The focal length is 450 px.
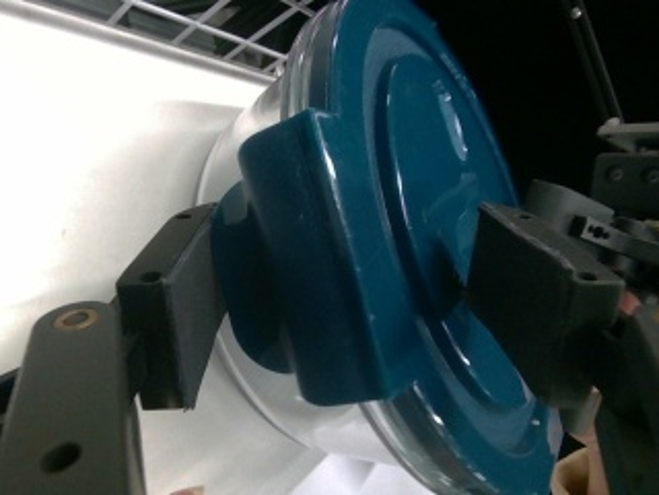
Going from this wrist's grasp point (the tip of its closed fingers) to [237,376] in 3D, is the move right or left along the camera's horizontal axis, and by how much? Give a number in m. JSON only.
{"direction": "left", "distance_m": 0.029}

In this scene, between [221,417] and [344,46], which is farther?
[221,417]

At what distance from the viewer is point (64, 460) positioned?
0.168 feet

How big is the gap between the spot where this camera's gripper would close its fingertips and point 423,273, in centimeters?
2.4

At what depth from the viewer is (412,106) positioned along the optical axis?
0.344 ft

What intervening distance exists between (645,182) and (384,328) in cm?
22.0

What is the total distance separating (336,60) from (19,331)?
0.282 ft

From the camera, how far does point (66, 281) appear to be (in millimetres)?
103

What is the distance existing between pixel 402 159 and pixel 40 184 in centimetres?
8.6

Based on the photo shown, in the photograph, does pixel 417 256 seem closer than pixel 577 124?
Yes

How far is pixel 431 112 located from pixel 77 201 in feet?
0.31

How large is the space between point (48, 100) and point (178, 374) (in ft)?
0.28

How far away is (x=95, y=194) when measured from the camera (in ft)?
0.38

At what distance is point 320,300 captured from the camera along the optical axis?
0.245ft

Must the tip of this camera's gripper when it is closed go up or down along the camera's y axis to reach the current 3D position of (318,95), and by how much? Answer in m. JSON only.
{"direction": "up", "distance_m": 0.023}

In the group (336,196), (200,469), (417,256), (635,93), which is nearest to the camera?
(336,196)

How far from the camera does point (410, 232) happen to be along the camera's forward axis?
94mm

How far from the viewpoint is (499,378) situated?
107 mm

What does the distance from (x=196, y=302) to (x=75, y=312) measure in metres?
0.02

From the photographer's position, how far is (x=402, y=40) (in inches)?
4.64

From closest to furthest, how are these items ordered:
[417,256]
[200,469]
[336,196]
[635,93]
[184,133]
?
[336,196] → [417,256] → [200,469] → [184,133] → [635,93]

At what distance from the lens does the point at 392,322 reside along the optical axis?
0.08 m

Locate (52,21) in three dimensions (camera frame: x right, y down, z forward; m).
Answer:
(-0.076, -0.062, 0.121)

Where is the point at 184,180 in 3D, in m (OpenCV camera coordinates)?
(-0.045, -0.021, 0.138)

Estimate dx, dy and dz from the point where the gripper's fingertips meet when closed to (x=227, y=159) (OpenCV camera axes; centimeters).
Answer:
(-3.4, -2.3, 3.1)

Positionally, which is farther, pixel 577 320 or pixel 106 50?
pixel 106 50

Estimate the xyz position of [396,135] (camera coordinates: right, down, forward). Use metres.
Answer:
(0.014, -0.023, 0.094)
